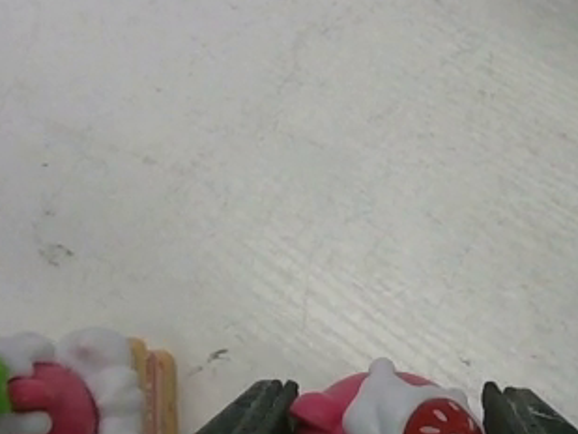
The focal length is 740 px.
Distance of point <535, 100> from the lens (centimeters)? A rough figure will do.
Along the camera's viewing axis, point <535, 100> is 20 centimeters out.
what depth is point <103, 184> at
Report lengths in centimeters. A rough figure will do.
Looking through the camera, point <103, 184> is about 21 centimeters away.
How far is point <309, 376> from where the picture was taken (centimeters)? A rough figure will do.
Point <309, 376> has a depth from the camera of 18 centimeters.
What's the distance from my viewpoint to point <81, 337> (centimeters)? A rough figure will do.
Looking through the camera, point <81, 337> is about 16 centimeters away.
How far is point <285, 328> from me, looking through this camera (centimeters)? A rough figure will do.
Relative to the camera, point <285, 328> sits at a depth of 19 centimeters.
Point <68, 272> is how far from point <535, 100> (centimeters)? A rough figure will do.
The straight-line distance between point <535, 100> and point <68, 272> is 13 centimeters.
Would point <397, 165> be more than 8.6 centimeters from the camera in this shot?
Yes.
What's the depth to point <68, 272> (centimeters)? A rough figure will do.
Point <68, 272> is at a depth of 20 centimeters.
